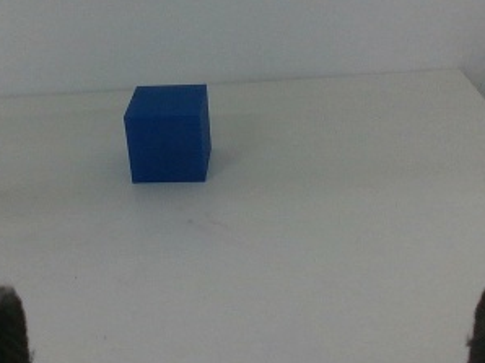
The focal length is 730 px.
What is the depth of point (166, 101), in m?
0.49
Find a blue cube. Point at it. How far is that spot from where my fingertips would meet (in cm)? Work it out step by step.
Where the fingertips would meet: pixel (246, 342), depth ≈ 11.9 cm
Blue cube: pixel (166, 114), depth ≈ 46.9 cm
Forward = object depth − fingertip depth = 46.9 − 11.9 = 35.0 cm
Right of the fingertips ≈ -2.9 cm
Down from the fingertips ≈ -5.1 cm
Total distance = √(forward² + right² + down²) = √(35.0² + (-2.9)² + (-5.1)²) = 35.5 cm
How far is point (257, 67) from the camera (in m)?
0.65
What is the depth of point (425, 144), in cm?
52.1
